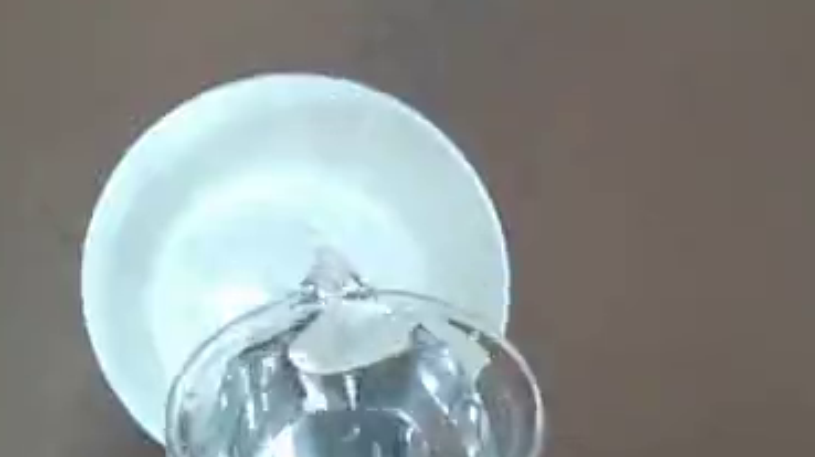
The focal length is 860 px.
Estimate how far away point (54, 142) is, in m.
0.28
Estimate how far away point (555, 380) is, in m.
0.30
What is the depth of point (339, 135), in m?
0.27
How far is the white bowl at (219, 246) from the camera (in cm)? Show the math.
Real size ≈ 11.7 cm
Edges: (83, 299), (476, 172)
Size in the image = √((476 - 83)² + (299 - 172)²) = 413 px
Depth = focal length · real size / size in the image = 860 · 11.7 / 413 = 24.4 cm
